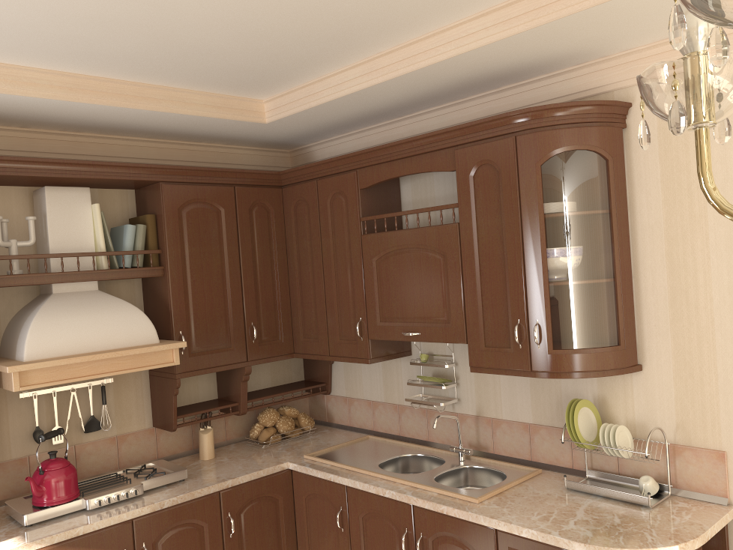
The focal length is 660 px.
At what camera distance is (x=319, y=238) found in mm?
3449

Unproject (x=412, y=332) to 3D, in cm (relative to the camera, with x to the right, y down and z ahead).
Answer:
(21, 26, 300)

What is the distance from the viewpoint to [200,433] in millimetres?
3432

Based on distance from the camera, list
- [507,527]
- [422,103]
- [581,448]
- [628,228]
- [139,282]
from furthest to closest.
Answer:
[139,282], [422,103], [581,448], [628,228], [507,527]

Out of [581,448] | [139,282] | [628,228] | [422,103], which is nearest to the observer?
[628,228]

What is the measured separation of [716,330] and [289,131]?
221cm

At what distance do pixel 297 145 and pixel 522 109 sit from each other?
172 centimetres

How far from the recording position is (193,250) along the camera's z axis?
3.28m

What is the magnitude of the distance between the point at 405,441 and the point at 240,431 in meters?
0.95

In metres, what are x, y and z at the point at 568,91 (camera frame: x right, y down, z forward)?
(0.82, -0.74, 2.69)

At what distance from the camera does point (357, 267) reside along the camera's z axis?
3.25 metres

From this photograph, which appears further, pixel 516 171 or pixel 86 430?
pixel 86 430

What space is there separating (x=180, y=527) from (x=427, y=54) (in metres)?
2.20

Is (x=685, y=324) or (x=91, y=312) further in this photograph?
(x=91, y=312)

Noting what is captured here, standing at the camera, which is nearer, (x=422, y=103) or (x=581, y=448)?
(x=581, y=448)

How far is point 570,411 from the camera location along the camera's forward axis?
2.58m

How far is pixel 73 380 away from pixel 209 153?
4.88 feet

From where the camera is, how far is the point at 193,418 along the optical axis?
11.7ft

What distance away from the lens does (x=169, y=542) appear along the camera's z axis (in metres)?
2.81

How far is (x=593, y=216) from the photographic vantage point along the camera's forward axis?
2.48 metres

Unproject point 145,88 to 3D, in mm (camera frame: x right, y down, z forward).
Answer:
(-938, -792, 2816)

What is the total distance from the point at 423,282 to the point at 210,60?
1273 millimetres

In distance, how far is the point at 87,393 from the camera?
319cm
